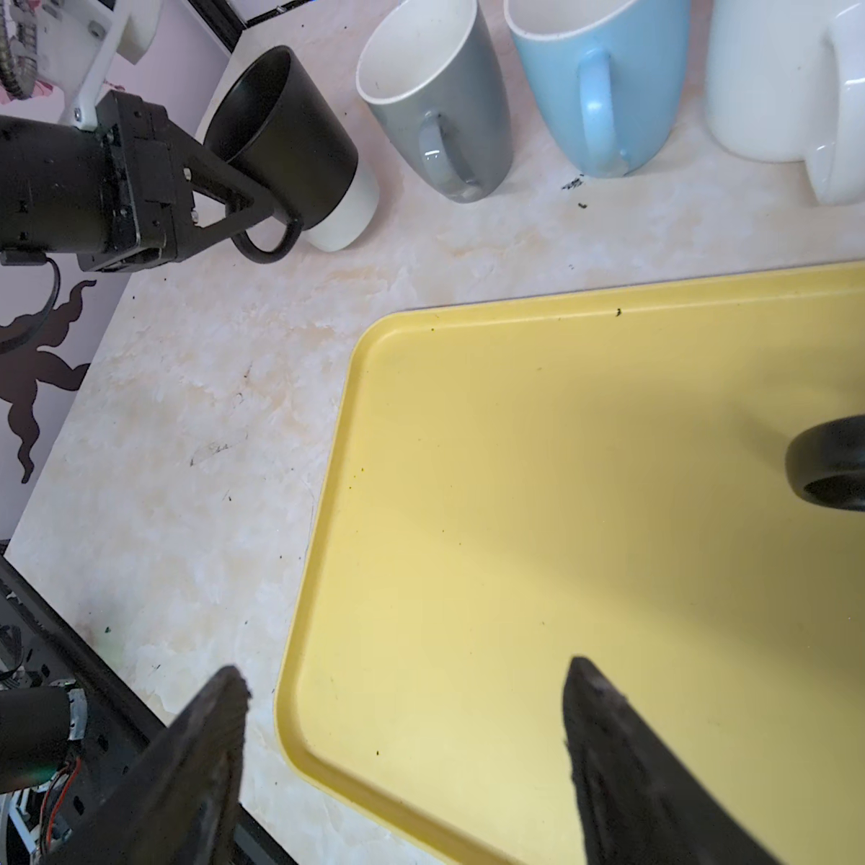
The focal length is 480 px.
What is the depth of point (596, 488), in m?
0.250
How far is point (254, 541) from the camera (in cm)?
36.5
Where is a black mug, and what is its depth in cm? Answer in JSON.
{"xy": [274, 130], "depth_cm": 30.0}
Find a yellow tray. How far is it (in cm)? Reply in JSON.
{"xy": [558, 502], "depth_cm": 25.8}
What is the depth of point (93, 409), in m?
0.556
